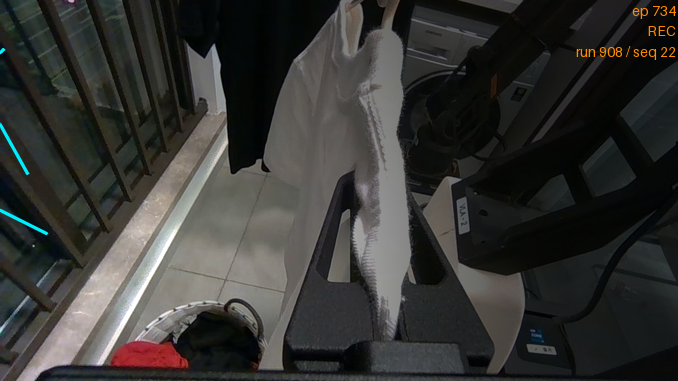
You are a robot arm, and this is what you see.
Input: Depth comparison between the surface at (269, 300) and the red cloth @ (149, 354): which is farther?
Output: the surface at (269, 300)
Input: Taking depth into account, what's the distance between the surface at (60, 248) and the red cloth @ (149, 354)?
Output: ~0.39 meters
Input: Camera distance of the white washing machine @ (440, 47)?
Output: ~1.30 meters
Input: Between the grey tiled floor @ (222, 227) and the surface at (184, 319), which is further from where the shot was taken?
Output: the grey tiled floor @ (222, 227)
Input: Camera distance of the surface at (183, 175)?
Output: ~1.28 meters
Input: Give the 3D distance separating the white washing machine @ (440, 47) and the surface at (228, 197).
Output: ~1.10 meters
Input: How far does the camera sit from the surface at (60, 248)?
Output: ~0.91 meters
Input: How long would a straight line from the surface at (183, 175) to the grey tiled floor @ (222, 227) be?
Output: ~0.30 meters
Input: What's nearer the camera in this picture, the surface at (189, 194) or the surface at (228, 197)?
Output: the surface at (189, 194)
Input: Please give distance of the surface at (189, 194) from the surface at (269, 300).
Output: ~0.53 meters
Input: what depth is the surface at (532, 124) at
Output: ~1.46 meters
